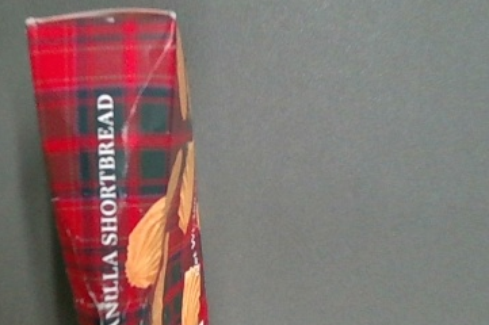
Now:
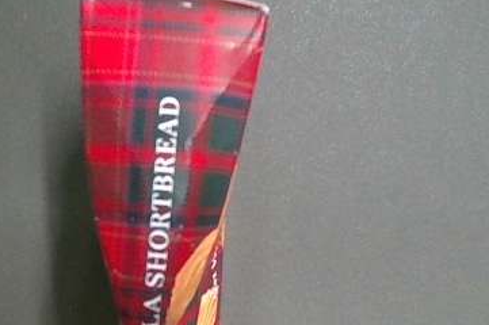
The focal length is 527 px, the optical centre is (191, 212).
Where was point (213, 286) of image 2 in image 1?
[194, 264]
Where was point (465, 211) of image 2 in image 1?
[419, 202]
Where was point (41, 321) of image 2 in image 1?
[40, 303]
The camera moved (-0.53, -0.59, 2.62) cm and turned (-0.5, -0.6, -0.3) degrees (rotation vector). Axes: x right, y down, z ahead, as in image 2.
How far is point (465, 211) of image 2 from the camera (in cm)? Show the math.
Same point in image 1: (419, 202)
Lens distortion: small
Corrected for the turn = (419, 202) rotated by (0.5, 0.6, 0.3) degrees = (426, 199)
Shift in x = 426 - 465 = -39 px
Pixels from centre = 426 - 191 = 235 px
Depth = (focal length * move right - pixels from centre * move ahead) / shift = (527 * (-0.53) - 235 * 2.62) / (-39) = (-279.31 - 615.7) / (-39) = -895.01 / (-39) = 22.9 cm
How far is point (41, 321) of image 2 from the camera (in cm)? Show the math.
Same point in image 1: (40, 303)
Lens distortion: small
Corrected for the turn = (40, 303) rotated by (0.5, 0.6, 0.3) degrees = (46, 297)
Shift in y = 297 - 321 = -24 px
Pixels from centre = 297 - 212 = 85 px
Depth = (focal length * move down - pixels from centre * move ahead) / shift = (527 * (-0.59) - 85 * 2.62) / (-24) = (-310.93 - 222.7) / (-24) = -533.63 / (-24) = 22.2 cm
